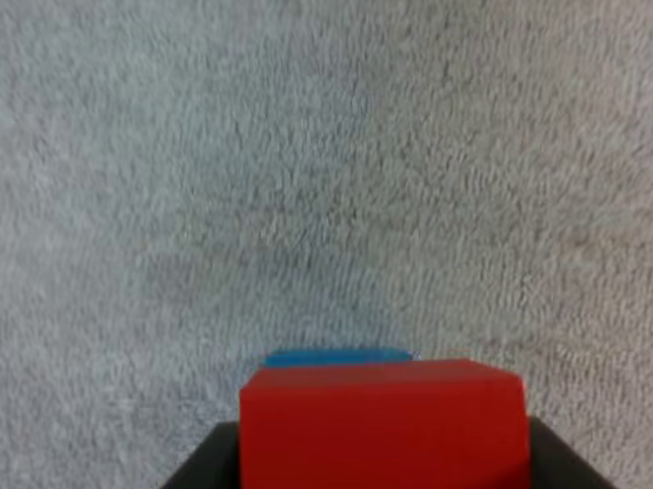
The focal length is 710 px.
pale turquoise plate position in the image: no pale turquoise plate visible
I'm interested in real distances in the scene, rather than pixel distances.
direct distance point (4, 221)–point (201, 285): 6.6 centimeters
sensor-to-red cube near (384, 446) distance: 9.8 centimeters
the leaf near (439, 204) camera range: no leaf visible
